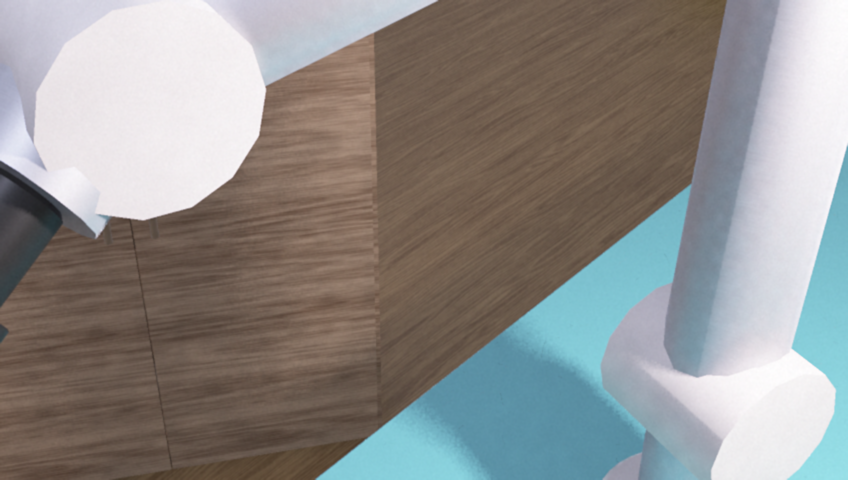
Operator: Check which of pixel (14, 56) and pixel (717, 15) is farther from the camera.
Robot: pixel (717, 15)
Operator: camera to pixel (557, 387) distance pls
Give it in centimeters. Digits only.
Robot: 97.0
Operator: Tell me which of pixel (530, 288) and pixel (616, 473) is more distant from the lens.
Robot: pixel (530, 288)
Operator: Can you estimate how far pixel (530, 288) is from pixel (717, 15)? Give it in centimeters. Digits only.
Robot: 143.4
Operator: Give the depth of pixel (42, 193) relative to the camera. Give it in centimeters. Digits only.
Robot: 48.7
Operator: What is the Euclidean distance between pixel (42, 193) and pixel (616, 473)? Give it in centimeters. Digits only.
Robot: 50.4
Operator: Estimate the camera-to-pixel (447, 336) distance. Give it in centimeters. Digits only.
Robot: 207.8
